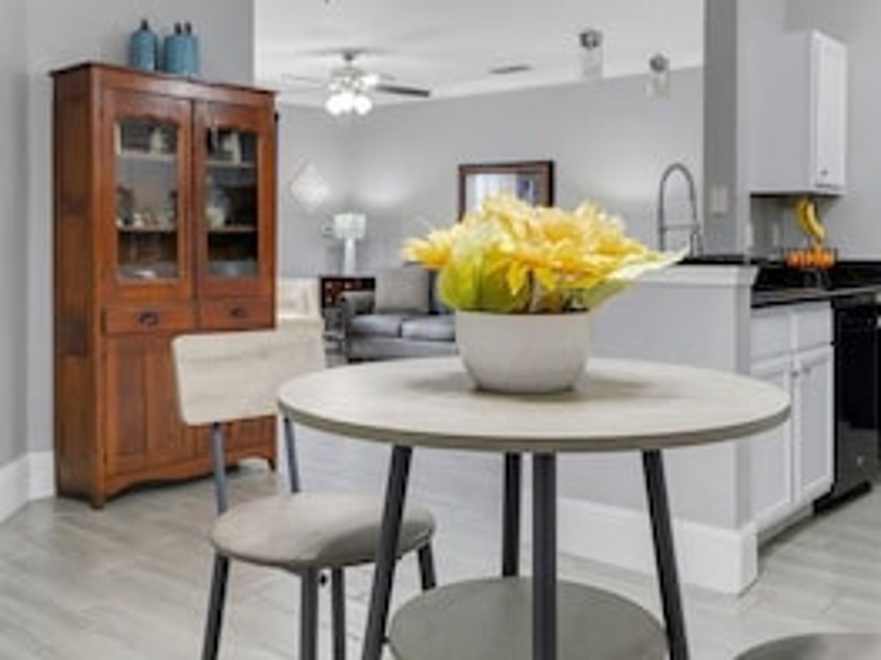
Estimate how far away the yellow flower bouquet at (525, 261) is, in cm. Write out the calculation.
Edge pixels: (404, 254), (683, 254)
Physical size ≈ 37.4 cm
Size in pixels = 683 − 404 = 279 px
Focal length ≈ 960 px
Distance = focal length × physical size / size in pixels = 960 × 37.4 / 279 = 128.7 cm
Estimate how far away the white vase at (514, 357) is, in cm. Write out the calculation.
Edge pixels: (456, 351), (589, 351)
Physical size ≈ 18.0 cm
Size in pixels = 589 − 456 = 133 px
Distance = focal length × physical size / size in pixels = 960 × 18.0 / 133 = 129.9 cm
